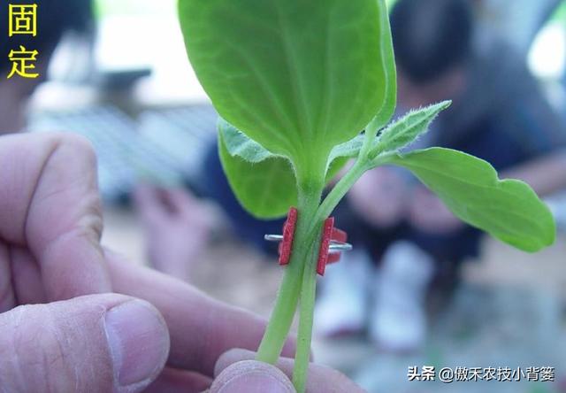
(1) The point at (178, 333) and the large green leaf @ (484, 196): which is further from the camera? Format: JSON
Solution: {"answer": "point at (178, 333)"}
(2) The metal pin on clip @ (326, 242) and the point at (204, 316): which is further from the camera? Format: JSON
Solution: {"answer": "point at (204, 316)"}
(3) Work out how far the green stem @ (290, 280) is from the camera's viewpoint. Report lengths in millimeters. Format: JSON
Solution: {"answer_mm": 241}
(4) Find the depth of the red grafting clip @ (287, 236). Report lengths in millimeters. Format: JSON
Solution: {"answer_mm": 238}
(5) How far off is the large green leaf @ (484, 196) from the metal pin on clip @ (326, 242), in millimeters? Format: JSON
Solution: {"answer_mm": 40}
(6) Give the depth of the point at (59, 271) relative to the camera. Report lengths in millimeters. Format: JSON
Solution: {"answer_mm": 285}
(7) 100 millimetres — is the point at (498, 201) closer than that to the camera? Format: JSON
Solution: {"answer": false}
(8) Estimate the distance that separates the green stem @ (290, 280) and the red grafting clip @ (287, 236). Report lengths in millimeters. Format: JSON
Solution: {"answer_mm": 10}
